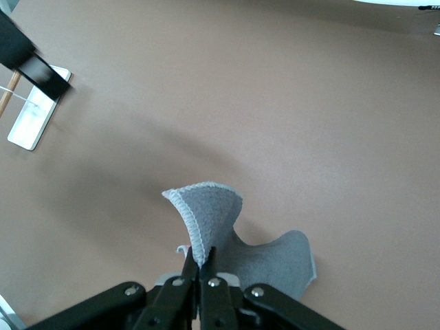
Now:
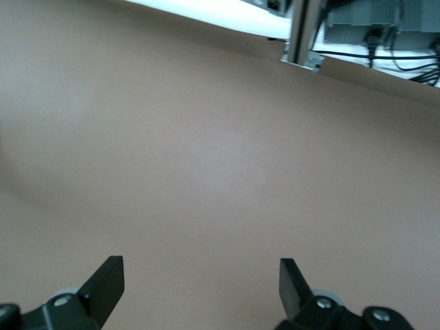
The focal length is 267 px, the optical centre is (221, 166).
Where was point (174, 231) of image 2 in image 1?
[290, 227]
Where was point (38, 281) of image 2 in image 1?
[132, 265]
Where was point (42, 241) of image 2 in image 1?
[138, 224]
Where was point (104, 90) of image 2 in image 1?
[211, 69]
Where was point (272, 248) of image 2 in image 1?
[423, 261]
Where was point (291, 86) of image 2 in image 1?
out of view
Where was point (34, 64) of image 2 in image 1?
[140, 45]
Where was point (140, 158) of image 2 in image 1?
[251, 142]
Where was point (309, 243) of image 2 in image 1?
out of view
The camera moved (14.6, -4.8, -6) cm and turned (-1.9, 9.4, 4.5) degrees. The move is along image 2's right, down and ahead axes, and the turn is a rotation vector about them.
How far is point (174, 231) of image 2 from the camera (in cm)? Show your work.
Same point in image 1: (290, 227)
Lens distortion: small
Without the rotation = (290, 227) rotated by (1.9, -9.4, -4.5) degrees = (249, 212)
Parallax in x = 249 - 174 = 75 px
Pixels from centre = 249 - 221 = 28 px
Depth = (focal length × move right - pixels from centre × move ahead) / parallax = (267 × 14.6 - 28 × (-6)) / 75 = (3898.2 - (-168)) / 75 = 4066.2 / 75 = 54.2 cm
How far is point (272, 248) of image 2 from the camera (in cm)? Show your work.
Same point in image 1: (423, 261)
Lens distortion: small
Without the rotation = (423, 261) rotated by (1.9, -9.4, -4.5) degrees = (365, 229)
Parallax in x = 365 - 272 = 93 px
Pixels from centre = 365 - 221 = 144 px
Depth = (focal length × move right - pixels from centre × move ahead) / parallax = (267 × 14.6 - 144 × (-6)) / 93 = (3898.2 - (-864)) / 93 = 4762.2 / 93 = 51.2 cm
